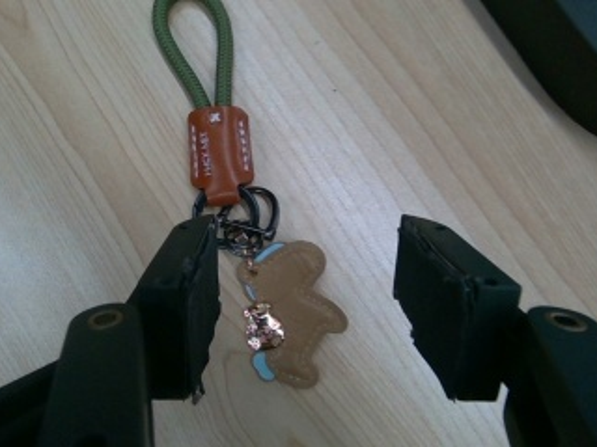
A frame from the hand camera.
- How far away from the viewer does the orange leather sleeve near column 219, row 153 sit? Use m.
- 0.160 m.
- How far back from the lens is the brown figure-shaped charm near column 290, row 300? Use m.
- 0.164 m.
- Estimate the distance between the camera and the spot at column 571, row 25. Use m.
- 0.162 m.
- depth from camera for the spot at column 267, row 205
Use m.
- 0.172 m.
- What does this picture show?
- A keychain with a green cord loop, a brown leather sleeve, dark metal rings and a brown figure-shaped charm lies on a light wood-grain surface, with the charm between the two black jaws of a gripper.
